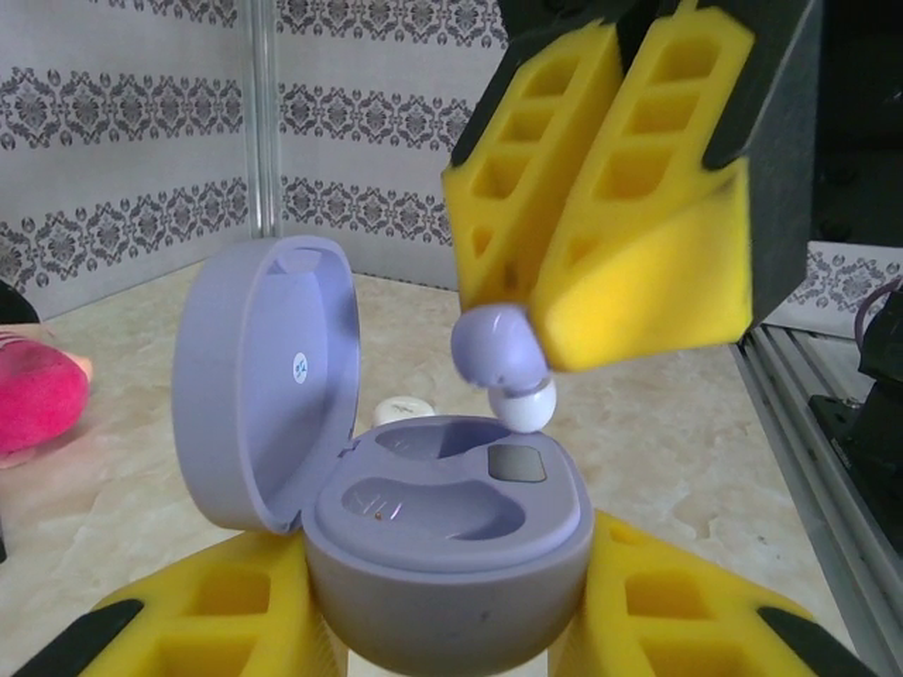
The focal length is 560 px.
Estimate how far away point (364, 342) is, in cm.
58.6
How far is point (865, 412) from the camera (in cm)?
44.6
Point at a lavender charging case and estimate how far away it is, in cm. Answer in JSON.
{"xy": [446, 525], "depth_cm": 7.6}
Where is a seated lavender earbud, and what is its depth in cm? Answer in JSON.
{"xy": [497, 353], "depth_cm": 8.7}
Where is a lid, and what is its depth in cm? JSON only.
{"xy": [268, 342], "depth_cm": 8.4}
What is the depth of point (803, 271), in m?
0.111
